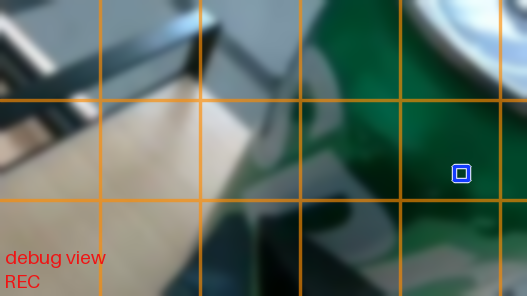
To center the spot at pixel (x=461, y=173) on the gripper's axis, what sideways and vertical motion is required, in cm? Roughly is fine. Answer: right: 3 and up: 2
